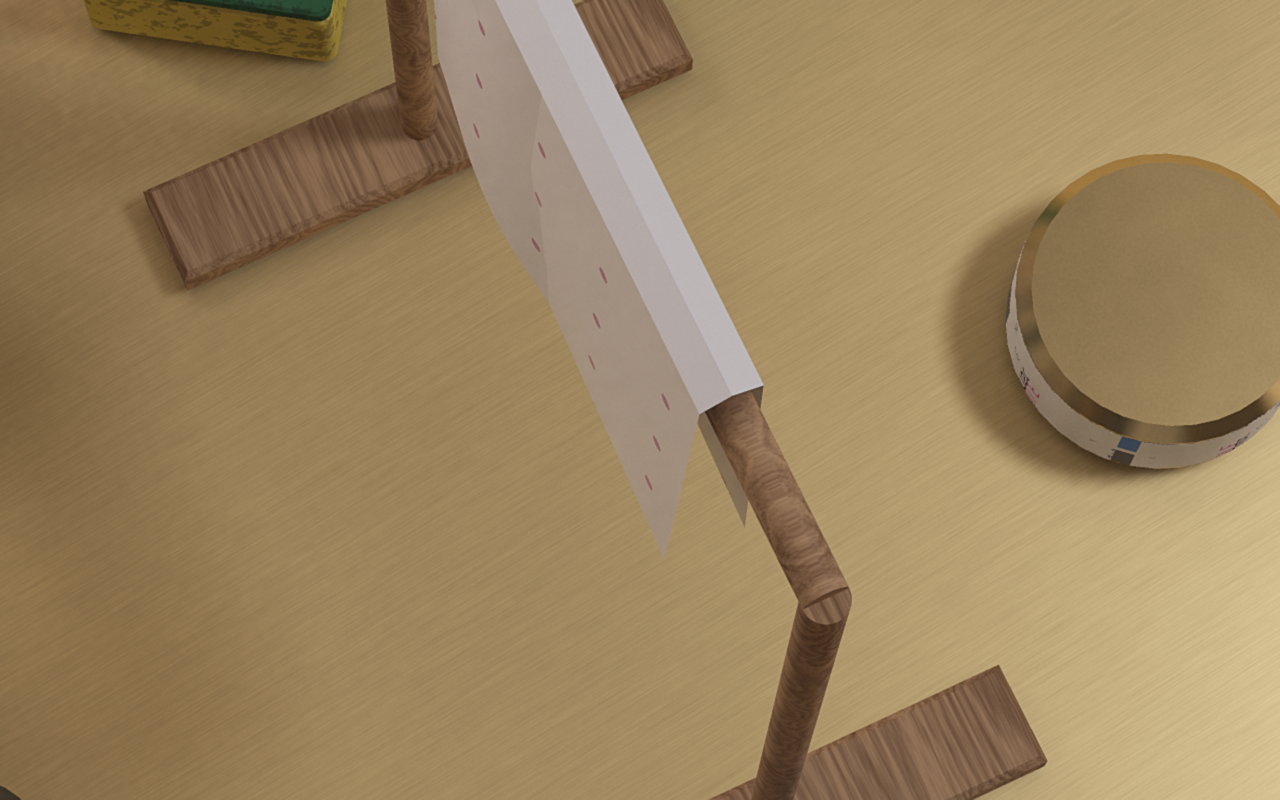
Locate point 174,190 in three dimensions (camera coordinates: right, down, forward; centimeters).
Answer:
(-13.3, -6.0, 113.0)

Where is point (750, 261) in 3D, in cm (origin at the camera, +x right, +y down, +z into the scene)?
(3.2, -4.0, 114.0)

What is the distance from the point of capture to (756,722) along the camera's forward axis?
1102mm

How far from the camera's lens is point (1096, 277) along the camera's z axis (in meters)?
1.103

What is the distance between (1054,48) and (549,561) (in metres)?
0.213

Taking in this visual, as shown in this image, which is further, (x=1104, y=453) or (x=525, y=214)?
(x=1104, y=453)

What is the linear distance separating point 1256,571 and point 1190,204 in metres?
0.105

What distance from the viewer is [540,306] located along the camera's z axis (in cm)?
113.5

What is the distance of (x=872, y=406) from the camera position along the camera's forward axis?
1.128 m

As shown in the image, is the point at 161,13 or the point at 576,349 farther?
the point at 161,13

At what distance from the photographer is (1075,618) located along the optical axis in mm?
1112

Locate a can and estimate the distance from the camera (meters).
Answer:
(1151, 311), 1.101 meters

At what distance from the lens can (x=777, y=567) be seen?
3.658 feet

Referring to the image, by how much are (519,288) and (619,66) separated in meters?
0.071

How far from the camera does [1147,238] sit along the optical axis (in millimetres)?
1107

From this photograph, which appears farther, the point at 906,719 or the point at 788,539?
the point at 906,719

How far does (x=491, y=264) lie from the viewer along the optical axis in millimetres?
1138

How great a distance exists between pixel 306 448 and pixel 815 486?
145 millimetres
